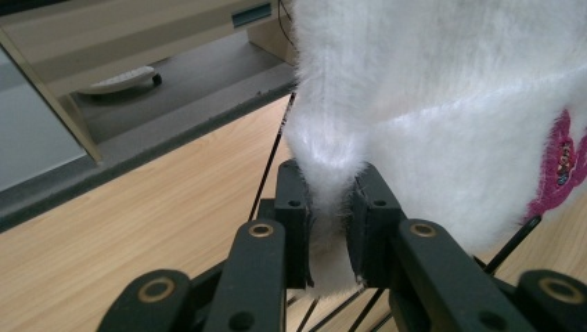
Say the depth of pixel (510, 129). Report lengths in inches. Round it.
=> Approx. 5 in.
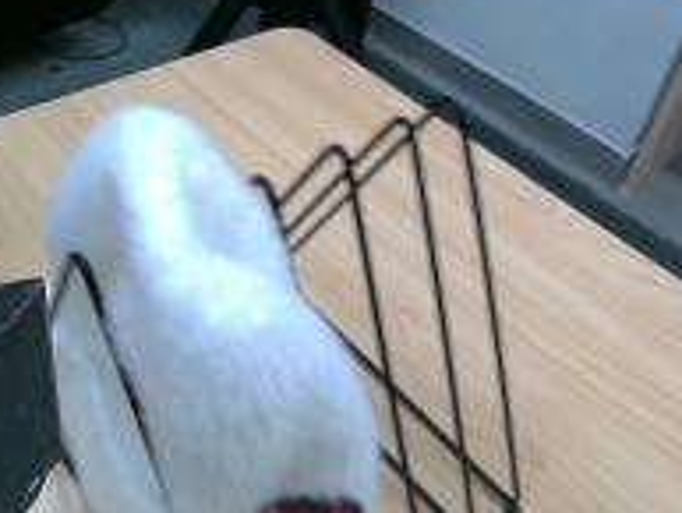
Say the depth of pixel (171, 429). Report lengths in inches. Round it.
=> Approx. 8 in.
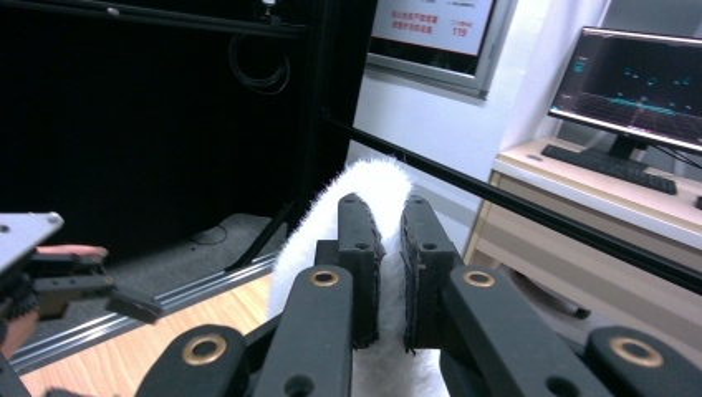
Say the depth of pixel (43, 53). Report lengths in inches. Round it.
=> Approx. 40 in.
